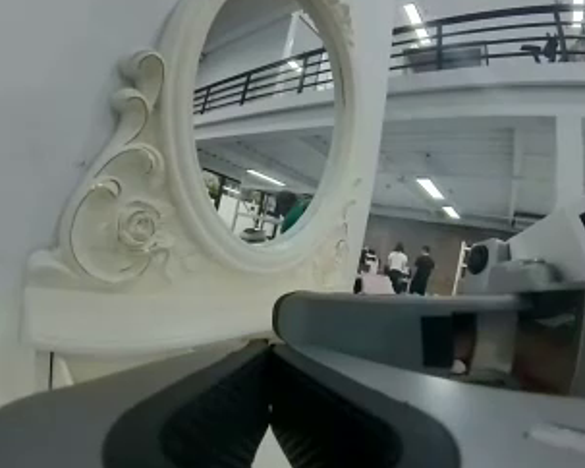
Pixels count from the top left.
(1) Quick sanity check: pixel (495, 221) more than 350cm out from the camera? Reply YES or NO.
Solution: YES
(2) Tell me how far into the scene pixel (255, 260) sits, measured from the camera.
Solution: 52.6cm
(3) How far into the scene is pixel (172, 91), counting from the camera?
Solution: 34.7cm
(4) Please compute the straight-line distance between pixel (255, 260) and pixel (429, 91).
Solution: 333.7cm
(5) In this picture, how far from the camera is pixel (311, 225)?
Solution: 68.0cm
